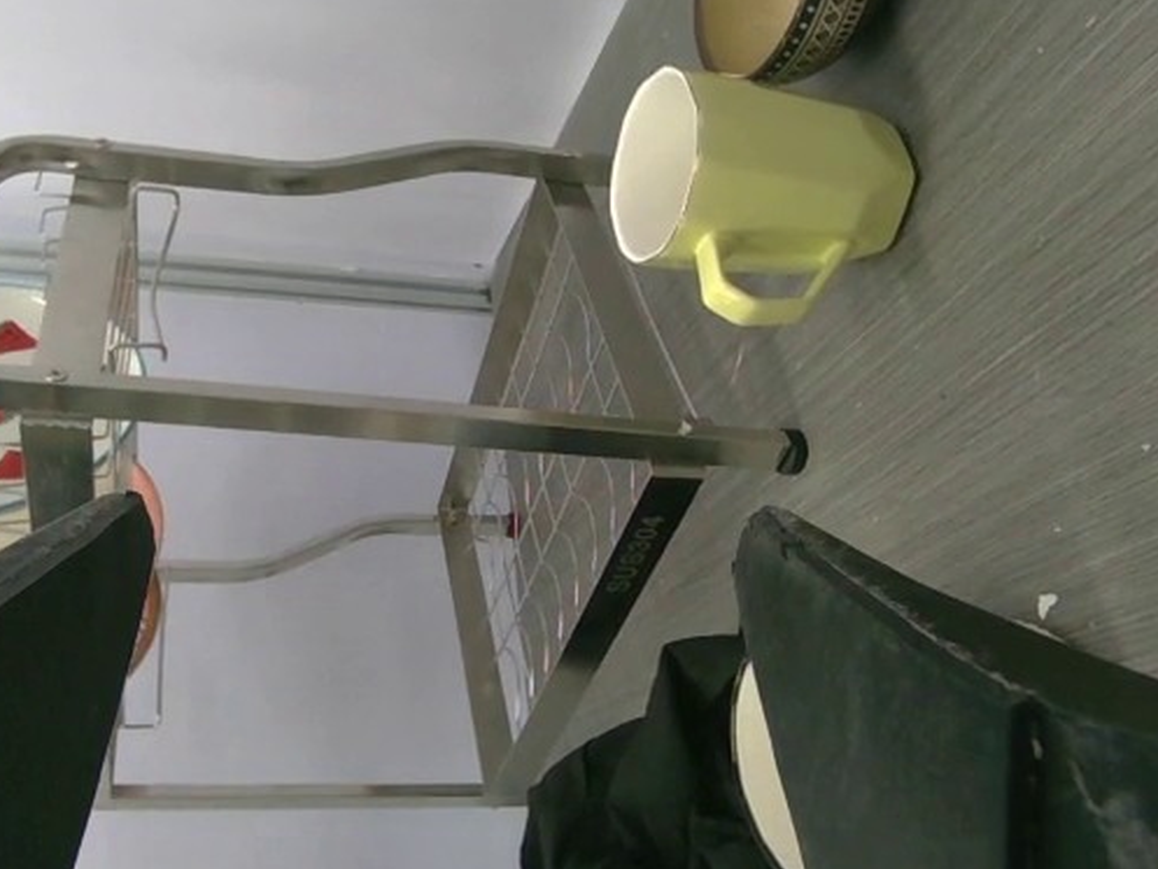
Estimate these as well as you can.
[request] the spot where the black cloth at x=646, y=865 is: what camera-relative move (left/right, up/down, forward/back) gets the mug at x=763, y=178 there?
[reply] left by 2.4 centimeters, down by 32.6 centimeters, forward by 11.8 centimeters
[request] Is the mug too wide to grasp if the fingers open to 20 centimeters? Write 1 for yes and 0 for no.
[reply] 0
